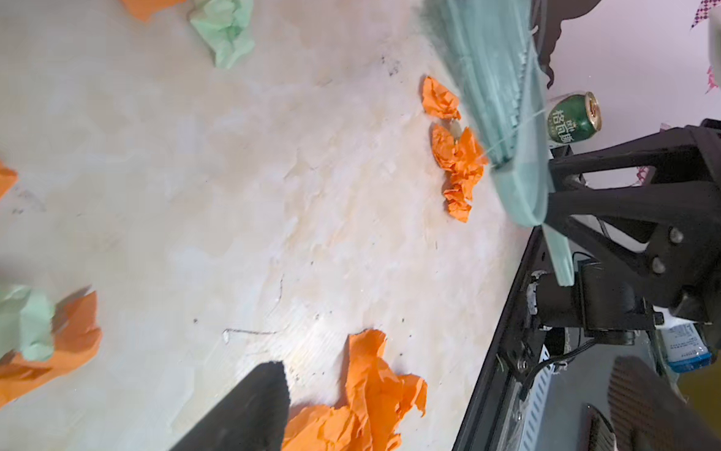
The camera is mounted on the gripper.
camera to the green can at (573, 120) distance pls
In mm, please. -> The photo places the green can at (573, 120) at a depth of 487 millimetres.
For this image, is the camera closer to the spot at (534, 342) or not, when compared with the orange scrap at (348, 431)? -> nope
If you measured straight from the green can at (573, 120) to the orange scrap at (348, 431) with a ruler, what would you get? In mm, please. -> The direct distance between the green can at (573, 120) and the orange scrap at (348, 431) works out to 417 millimetres.
distance the spot at (591, 68) and the spot at (579, 199)
In mm, please. -> The Euclidean distance from the spot at (591, 68) to the spot at (579, 199) measures 522 millimetres.
Give me the depth of the spot at (590, 366). In mm, please. -> In this image, the depth of the spot at (590, 366) is roughly 631 millimetres.
Looking at this photo, would you say the spot at (636, 86) is nearer to the camera than the spot at (579, 199)? -> nope
